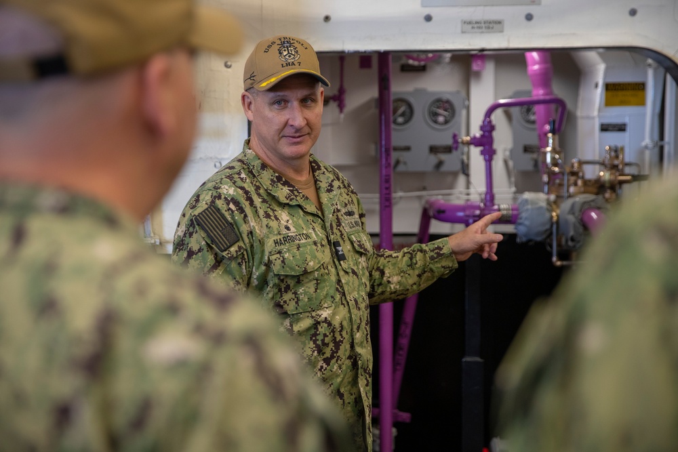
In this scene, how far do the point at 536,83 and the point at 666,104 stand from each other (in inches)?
21.4

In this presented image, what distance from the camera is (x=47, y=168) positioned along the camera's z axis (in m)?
0.52

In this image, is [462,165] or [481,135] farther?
[462,165]

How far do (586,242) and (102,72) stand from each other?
86.7 inches

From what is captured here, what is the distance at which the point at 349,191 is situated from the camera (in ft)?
6.38

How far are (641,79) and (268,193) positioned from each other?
2.18 metres

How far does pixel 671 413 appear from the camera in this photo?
44cm

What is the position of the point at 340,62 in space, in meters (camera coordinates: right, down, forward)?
(0.01, -0.80, 3.35)

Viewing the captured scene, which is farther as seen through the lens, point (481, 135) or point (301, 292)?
point (481, 135)

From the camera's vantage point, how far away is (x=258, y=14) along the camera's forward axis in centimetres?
193

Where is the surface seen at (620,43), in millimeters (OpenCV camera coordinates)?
(767, -500, 1865)

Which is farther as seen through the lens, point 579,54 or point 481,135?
point 579,54

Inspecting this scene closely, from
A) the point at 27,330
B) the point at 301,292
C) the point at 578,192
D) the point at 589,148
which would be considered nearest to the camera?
the point at 27,330

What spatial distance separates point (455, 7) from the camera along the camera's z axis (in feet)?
6.15

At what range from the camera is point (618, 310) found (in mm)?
453

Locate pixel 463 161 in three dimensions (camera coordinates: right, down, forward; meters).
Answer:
(0.61, -0.32, 3.36)

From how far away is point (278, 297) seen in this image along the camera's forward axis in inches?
63.3

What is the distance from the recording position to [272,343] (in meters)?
0.50

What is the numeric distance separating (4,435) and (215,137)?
1.59 m

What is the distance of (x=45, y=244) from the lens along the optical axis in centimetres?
50

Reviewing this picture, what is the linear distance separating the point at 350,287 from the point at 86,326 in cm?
127

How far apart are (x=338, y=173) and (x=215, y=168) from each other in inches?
14.4

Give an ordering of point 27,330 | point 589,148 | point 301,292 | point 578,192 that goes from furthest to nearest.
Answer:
point 589,148 → point 578,192 → point 301,292 → point 27,330
